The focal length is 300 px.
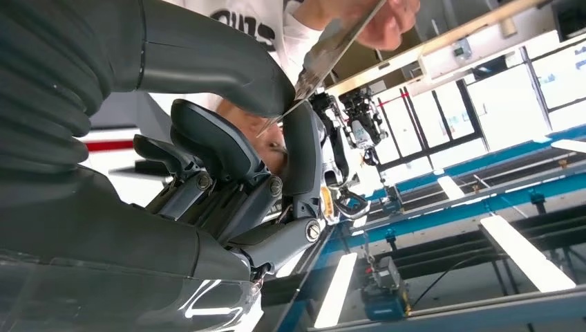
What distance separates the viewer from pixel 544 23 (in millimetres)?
2460

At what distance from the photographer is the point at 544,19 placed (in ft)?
8.057

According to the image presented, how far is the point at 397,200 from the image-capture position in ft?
14.539

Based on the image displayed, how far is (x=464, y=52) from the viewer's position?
266.2cm

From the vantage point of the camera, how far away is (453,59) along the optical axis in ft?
8.839
